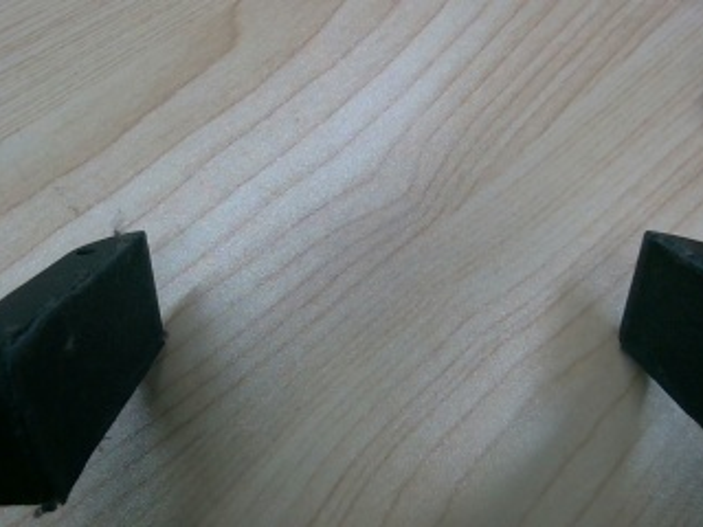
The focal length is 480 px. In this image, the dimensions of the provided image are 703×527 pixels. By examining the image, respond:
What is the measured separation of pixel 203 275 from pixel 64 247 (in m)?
0.031

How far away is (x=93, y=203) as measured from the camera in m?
0.105

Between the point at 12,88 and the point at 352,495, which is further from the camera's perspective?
the point at 12,88

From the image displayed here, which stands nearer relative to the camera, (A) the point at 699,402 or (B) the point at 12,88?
(A) the point at 699,402

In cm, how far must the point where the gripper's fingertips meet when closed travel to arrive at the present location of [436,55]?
6.2

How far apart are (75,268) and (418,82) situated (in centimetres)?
8.8

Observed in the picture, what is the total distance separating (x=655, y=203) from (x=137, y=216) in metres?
0.115

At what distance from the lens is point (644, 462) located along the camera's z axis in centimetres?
8.6

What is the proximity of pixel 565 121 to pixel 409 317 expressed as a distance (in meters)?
0.063

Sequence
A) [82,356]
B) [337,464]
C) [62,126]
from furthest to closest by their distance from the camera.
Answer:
[62,126], [337,464], [82,356]

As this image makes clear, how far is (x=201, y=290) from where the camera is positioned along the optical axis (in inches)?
3.83

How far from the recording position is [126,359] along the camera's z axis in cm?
7.5

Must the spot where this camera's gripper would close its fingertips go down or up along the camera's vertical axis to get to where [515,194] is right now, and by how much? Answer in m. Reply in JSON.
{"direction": "up", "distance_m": 0.022}

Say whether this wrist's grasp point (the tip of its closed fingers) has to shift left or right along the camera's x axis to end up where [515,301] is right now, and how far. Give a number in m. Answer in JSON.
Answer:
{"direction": "right", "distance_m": 0.022}

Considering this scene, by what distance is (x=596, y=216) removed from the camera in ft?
0.343

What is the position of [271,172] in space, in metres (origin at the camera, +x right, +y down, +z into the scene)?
(-0.018, -0.021, 0.108)

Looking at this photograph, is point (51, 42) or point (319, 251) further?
point (51, 42)

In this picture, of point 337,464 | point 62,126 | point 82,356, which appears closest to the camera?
point 82,356

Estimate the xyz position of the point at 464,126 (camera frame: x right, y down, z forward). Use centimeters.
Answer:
(2.7, -3.3, 11.3)

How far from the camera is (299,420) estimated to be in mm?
88

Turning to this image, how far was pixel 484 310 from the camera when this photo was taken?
97 millimetres

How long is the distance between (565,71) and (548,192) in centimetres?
3.7

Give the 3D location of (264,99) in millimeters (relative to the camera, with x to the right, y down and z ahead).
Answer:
(-21, -40, 116)

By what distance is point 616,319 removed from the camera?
0.096 m

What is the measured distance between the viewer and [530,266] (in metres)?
0.100

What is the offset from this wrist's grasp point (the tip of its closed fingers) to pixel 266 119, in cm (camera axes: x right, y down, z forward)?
(-3.1, -4.1, 0.2)

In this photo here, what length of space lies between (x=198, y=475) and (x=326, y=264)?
46 millimetres
